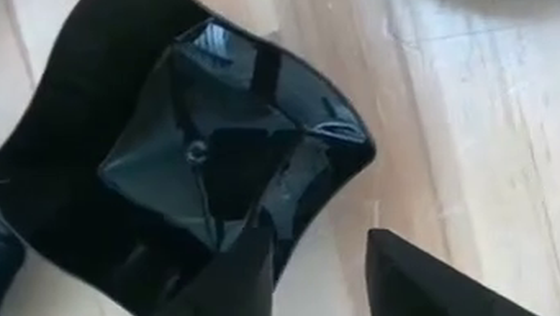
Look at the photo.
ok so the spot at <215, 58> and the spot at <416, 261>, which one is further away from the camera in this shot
the spot at <215, 58>
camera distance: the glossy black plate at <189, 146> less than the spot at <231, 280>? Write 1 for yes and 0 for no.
0
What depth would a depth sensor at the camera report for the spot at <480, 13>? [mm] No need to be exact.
165 mm
